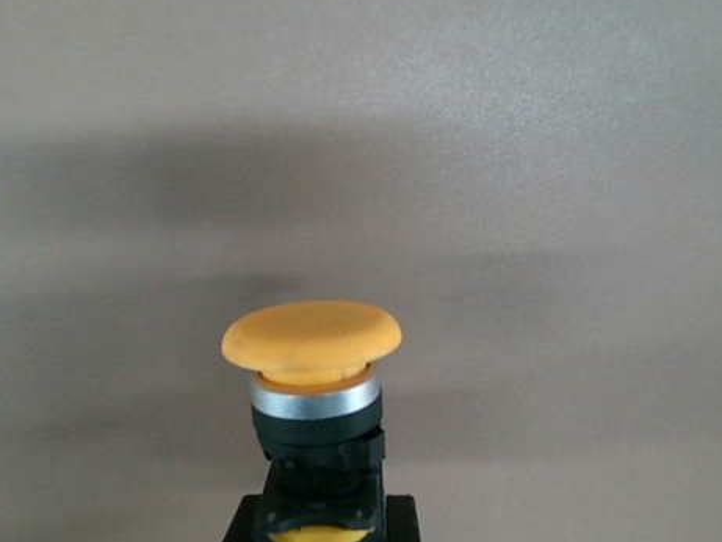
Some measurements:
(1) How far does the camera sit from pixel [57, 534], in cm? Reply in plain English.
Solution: In camera coordinates, pixel [57, 534] has a depth of 22.0 cm.
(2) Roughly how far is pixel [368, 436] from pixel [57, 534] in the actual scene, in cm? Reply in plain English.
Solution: The estimated distance from pixel [57, 534] to pixel [368, 436] is 15.4 cm.
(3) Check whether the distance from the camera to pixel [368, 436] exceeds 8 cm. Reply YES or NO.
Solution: YES
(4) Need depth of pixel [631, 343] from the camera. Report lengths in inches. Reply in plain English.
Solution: The distance from the camera to pixel [631, 343] is 8.0 in.
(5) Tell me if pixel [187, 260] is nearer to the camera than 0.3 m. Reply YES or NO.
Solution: YES
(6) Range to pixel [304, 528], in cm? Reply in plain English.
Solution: From the lens, pixel [304, 528] is about 12.9 cm away.
